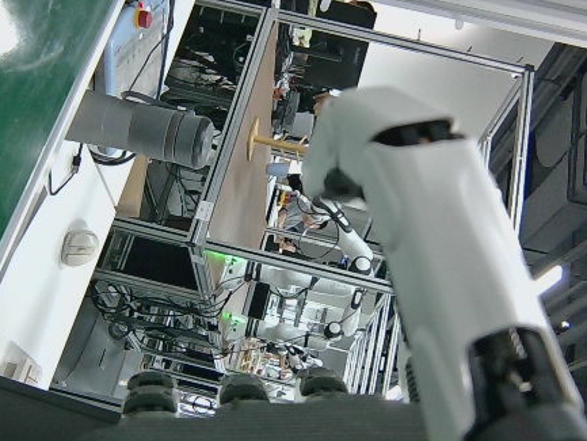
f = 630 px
[INFO] pixel (37, 11) depth: 23.8 centimeters
[INFO] more distant of pixel (422, 136) / pixel (27, 280): pixel (27, 280)
[INFO] farther-by pixel (61, 240) vs pixel (393, 235): 96.1 centimeters
